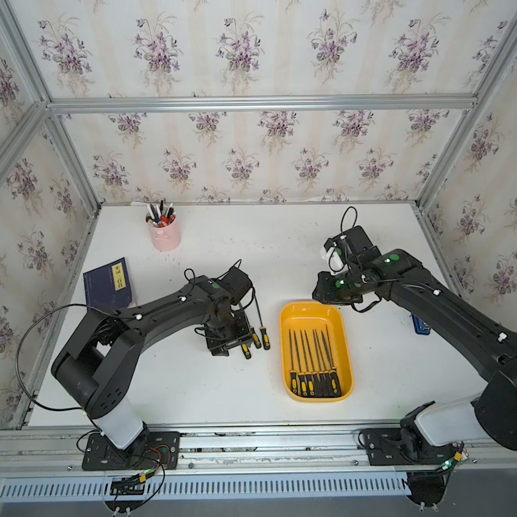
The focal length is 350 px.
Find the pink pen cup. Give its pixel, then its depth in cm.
(167, 237), 103.8 cm
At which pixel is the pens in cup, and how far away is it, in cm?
(159, 216), 106.1 cm
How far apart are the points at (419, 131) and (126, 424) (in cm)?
109.2
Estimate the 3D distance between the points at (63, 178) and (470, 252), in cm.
127.9
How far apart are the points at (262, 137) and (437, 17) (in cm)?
52.8
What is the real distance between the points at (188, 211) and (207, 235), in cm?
13.6
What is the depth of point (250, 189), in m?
1.24
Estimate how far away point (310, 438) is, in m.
0.77
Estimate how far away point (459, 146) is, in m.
1.06
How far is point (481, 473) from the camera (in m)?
0.73
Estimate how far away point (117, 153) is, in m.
1.11
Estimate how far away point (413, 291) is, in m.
0.54
